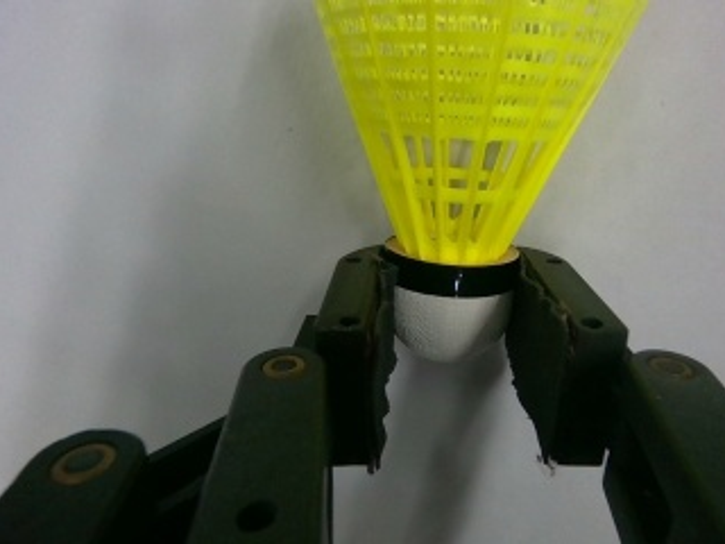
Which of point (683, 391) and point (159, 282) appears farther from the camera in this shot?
point (159, 282)

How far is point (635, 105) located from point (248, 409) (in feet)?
0.343

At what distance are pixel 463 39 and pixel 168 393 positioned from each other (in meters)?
0.101

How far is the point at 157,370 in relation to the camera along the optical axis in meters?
0.121

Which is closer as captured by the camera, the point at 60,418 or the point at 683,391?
the point at 683,391

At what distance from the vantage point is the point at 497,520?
117mm

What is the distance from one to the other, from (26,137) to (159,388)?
6.6 centimetres

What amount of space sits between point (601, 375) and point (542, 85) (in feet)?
0.143

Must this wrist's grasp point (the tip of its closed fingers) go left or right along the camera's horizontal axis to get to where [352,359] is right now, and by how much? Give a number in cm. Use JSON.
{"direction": "left", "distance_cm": 2.1}

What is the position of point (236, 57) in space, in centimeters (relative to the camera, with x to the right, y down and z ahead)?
(-2.8, -4.9, 11.4)

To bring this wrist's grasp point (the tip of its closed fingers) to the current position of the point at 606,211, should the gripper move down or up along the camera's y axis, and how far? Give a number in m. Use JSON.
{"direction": "up", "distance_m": 0.021}

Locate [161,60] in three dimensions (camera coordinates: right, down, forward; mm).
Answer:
(-45, -48, 115)

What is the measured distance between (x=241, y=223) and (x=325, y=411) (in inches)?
2.59

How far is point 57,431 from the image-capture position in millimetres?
124

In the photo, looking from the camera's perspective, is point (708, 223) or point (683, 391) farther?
point (708, 223)

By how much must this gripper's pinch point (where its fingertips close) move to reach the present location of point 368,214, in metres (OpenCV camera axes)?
(-0.018, -0.021, 0.002)

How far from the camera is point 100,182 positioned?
0.389ft

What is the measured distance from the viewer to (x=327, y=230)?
115 millimetres

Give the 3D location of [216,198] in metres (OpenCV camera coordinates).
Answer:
(-0.033, -0.017, 0.117)

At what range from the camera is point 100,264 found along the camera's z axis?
120 mm

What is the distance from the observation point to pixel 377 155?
83 millimetres

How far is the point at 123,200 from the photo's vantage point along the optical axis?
119 mm

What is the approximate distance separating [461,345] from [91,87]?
101mm

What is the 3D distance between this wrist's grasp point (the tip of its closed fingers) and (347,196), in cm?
3.4

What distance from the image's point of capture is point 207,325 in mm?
119
